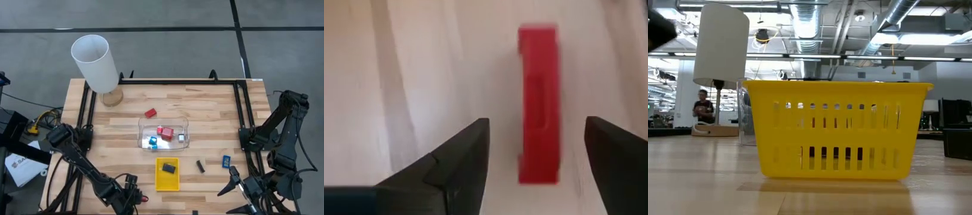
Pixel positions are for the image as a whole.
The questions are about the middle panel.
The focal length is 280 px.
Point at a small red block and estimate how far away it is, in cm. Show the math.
Location: (539, 99)
Edge pixels: (539, 26), (540, 183)
Size in pixels = √((540 - 539)² + (183 - 26)²) = 157 px
Physical size ≈ 6.5 cm
Distance = focal length × physical size / size in pixels = 280 × 6.5 / 157 = 11.6 cm
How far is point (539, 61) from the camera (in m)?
0.116
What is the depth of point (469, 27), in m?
0.154
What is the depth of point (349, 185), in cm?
14.4
